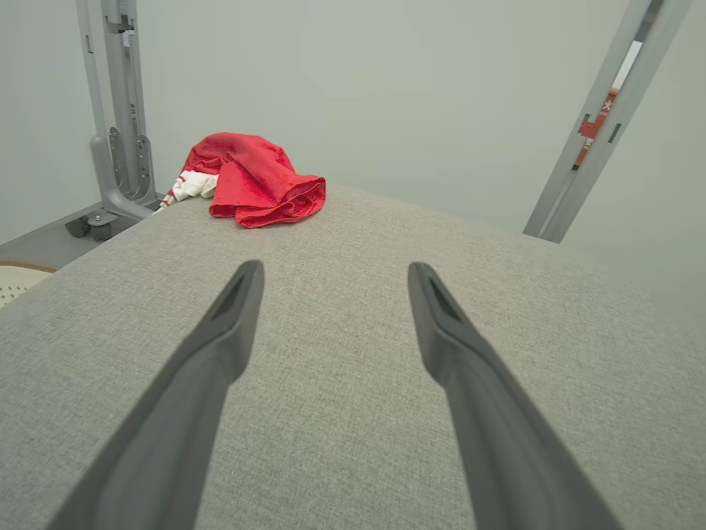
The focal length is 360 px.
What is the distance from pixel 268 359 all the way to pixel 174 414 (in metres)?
0.187

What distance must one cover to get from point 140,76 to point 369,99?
0.584m

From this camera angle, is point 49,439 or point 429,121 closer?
point 49,439

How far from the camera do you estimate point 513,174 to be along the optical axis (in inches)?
29.37

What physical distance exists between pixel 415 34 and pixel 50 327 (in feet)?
2.355

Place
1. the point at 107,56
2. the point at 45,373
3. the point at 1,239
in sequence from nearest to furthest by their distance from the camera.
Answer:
the point at 45,373 < the point at 1,239 < the point at 107,56

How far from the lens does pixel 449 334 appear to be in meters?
0.080

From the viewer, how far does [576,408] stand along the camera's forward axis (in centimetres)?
25.1

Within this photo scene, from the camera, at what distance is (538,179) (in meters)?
0.738

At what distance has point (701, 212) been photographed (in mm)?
686

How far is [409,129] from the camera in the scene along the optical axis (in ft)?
2.454

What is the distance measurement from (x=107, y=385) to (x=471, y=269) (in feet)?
1.049

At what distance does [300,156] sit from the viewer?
83.5 centimetres

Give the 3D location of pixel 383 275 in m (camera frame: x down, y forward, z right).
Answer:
(0.009, 0.334, 0.028)

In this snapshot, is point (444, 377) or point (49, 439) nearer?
point (444, 377)

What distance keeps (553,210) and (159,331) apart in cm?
77.3

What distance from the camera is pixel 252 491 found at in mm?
183

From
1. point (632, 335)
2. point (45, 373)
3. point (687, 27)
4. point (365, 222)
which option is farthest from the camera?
point (687, 27)

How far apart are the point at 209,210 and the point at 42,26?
0.642 metres

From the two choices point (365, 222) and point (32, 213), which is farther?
point (32, 213)

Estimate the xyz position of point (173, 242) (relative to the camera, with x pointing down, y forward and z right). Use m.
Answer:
(-0.022, 0.334, -0.173)

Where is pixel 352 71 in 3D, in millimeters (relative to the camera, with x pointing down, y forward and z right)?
(-394, 716, 0)

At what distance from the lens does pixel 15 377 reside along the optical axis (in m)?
0.203
